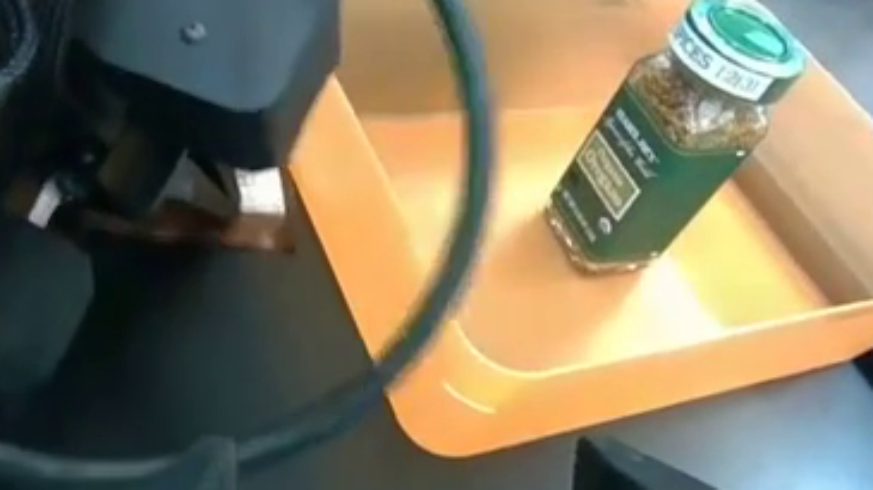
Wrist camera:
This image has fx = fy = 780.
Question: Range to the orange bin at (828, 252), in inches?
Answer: Close to 14.5 inches.

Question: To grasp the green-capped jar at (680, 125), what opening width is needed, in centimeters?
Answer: It's about 5.2 centimeters across.

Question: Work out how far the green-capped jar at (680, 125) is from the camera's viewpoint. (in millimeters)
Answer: 276 millimeters.

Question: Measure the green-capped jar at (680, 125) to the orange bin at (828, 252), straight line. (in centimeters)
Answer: Close to 14.8 centimeters.

